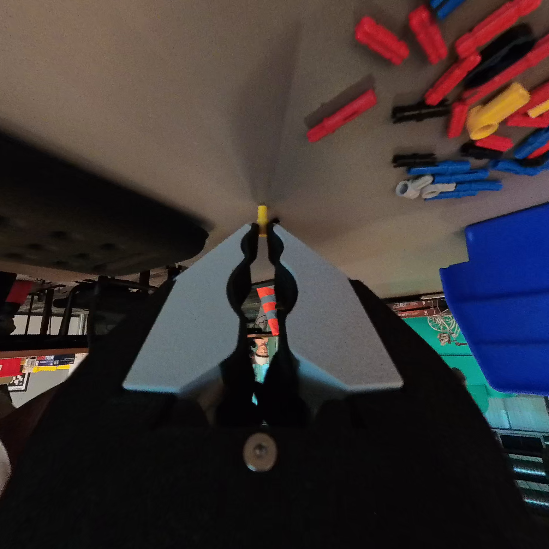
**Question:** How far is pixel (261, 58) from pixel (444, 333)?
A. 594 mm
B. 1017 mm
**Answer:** B

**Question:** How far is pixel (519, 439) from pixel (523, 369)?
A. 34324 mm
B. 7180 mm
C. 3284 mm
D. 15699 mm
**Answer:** B

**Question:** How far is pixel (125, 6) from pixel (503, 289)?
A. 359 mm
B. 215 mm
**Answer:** B

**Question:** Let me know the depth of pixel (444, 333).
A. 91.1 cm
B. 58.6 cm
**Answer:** A

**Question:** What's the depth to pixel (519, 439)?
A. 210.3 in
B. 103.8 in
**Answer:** A

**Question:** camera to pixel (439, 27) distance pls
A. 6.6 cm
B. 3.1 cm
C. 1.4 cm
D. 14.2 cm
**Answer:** A

